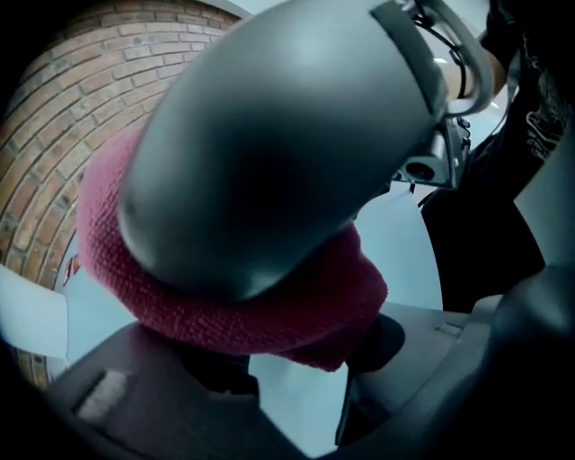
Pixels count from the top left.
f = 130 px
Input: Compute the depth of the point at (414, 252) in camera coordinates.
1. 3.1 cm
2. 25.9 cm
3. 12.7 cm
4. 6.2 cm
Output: 3.
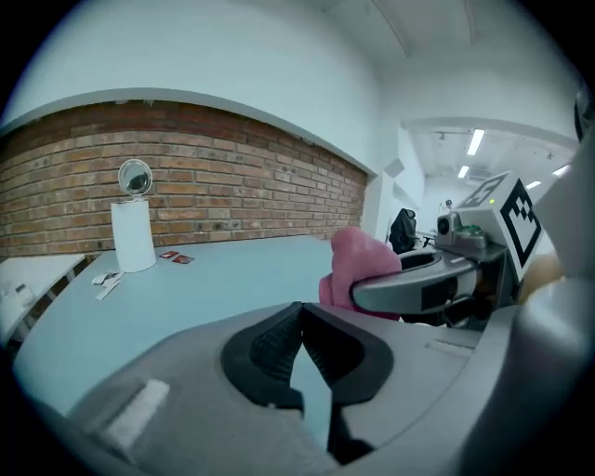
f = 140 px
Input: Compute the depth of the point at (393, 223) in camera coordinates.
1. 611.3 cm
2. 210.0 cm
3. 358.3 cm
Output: 2.
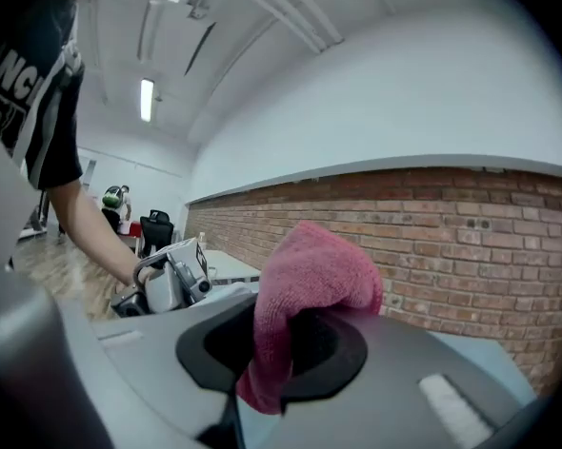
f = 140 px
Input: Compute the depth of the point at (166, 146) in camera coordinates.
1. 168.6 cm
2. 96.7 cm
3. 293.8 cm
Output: 3.
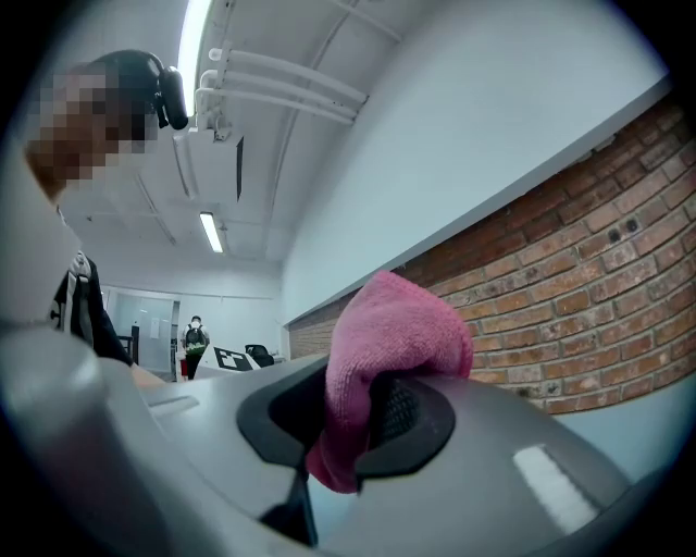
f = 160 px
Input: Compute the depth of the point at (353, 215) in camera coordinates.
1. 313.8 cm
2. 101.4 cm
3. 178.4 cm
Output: 2.
